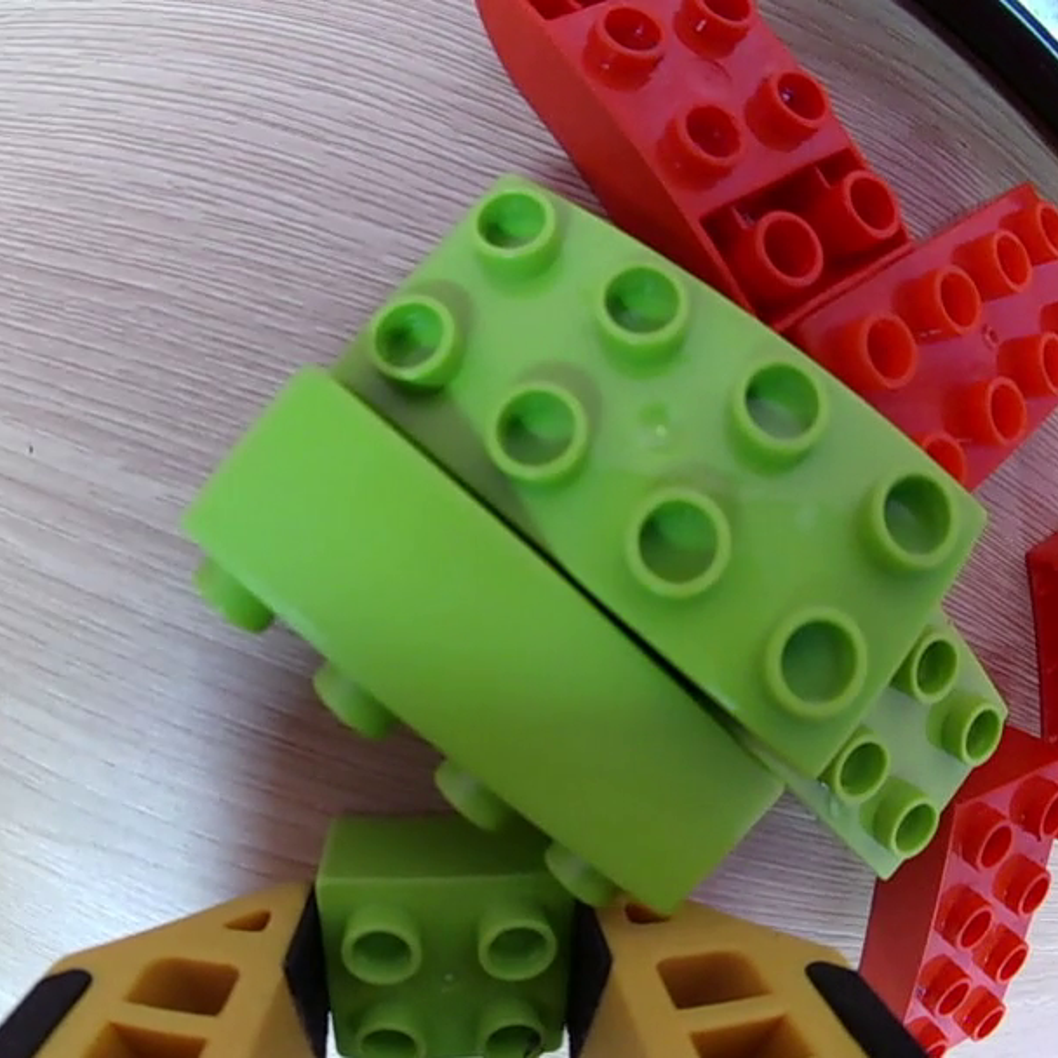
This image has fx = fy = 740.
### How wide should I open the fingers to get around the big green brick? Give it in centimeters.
1.9

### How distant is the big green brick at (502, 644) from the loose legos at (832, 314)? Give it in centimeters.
5.6

